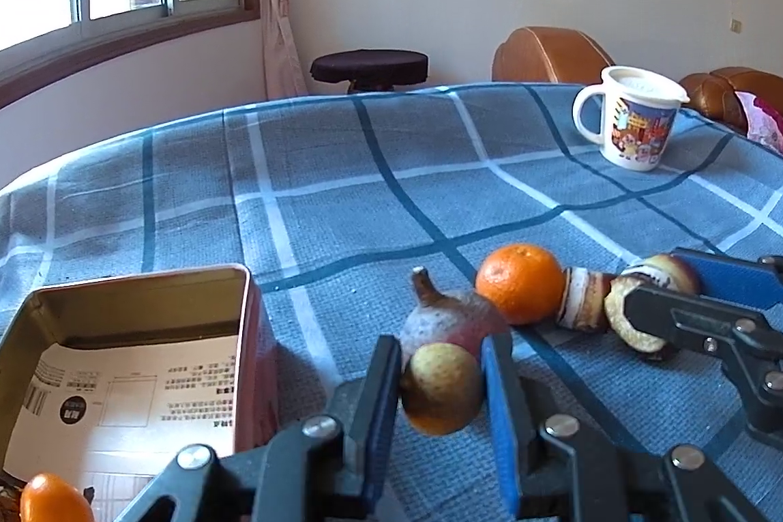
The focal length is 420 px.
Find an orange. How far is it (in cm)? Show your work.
Location: (522, 281)
Edges: (494, 252), (554, 313)
Size in the image = sqrt((554 - 494)^2 + (313 - 252)^2) = 86 px
Real size: about 4.6 cm
Distance = focal length * real size / size in the image = 420 * 4.6 / 86 = 22.5 cm
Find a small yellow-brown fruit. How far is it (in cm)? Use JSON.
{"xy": [443, 377], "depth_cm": 10.9}
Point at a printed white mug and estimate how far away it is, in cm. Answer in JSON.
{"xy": [640, 106], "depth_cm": 37.3}
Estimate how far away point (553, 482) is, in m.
0.067
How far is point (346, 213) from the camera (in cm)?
30.8
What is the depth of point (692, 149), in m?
0.427
